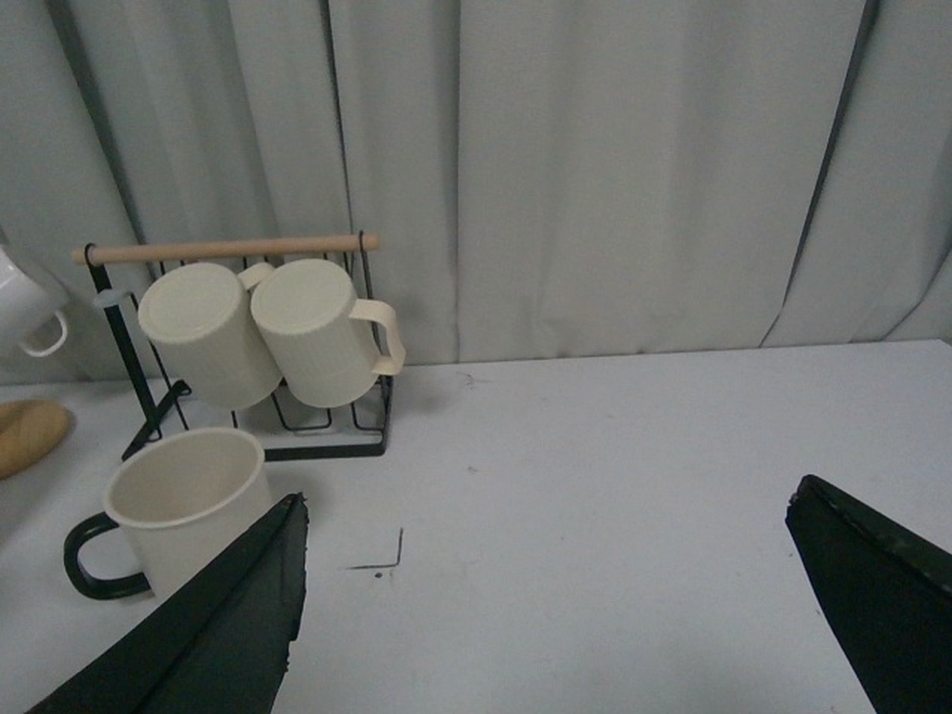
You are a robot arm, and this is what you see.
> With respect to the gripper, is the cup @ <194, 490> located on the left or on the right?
left
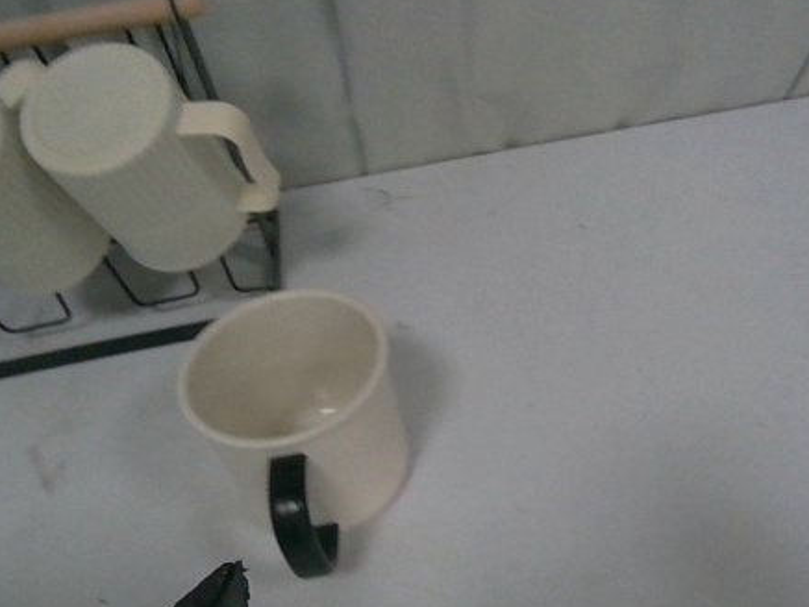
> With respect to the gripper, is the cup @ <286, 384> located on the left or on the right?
left
